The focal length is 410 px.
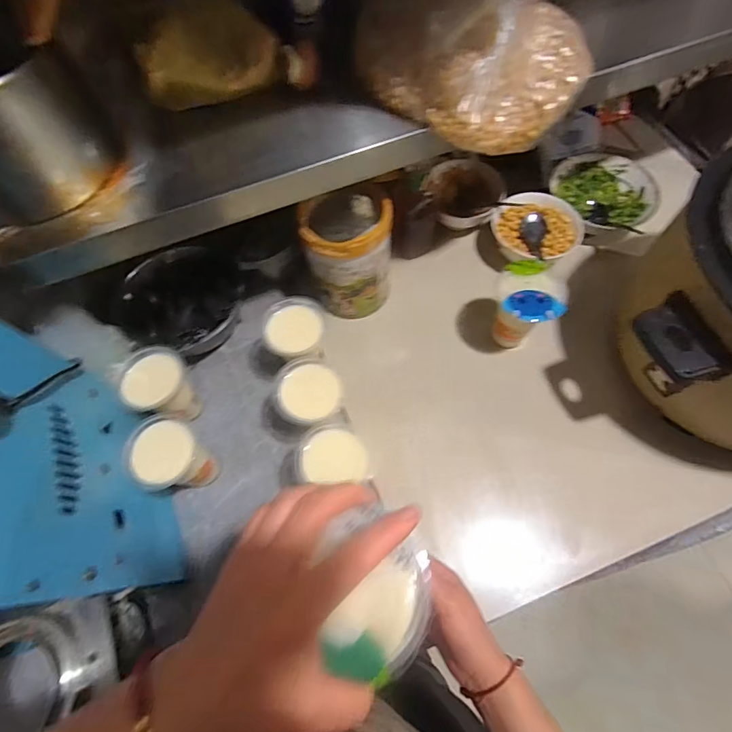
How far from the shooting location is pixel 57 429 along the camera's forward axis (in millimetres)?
416

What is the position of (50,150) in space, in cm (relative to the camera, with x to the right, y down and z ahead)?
(-31.3, -21.4, 40.5)

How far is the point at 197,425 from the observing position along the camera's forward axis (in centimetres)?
62.9

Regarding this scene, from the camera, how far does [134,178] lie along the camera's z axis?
44.0 cm

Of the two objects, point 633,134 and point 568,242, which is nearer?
point 568,242

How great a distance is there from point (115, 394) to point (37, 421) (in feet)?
0.483

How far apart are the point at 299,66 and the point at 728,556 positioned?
1672mm

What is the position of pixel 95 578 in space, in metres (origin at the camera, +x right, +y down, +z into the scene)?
(-0.254, 0.200, 0.383)

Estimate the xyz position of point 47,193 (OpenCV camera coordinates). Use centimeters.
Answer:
(-32.7, -17.7, 41.9)

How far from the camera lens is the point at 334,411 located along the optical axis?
0.524m

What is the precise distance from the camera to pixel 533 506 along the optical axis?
1.819 feet

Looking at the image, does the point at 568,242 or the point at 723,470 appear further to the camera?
the point at 568,242

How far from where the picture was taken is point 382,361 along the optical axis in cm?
65.9

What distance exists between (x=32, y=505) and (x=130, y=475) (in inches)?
6.01

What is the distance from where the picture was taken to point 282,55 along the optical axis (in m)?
0.469

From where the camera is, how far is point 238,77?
0.469 m

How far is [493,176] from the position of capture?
0.712m

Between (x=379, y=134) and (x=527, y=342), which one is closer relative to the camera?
(x=379, y=134)

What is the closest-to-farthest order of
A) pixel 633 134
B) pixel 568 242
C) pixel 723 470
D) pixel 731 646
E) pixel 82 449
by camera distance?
pixel 82 449 → pixel 723 470 → pixel 568 242 → pixel 633 134 → pixel 731 646

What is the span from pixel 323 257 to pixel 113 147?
267mm

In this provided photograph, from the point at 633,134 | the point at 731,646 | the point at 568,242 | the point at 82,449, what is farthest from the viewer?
the point at 731,646

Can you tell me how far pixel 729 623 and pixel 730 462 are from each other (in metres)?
0.916

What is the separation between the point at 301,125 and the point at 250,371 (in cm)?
36.7
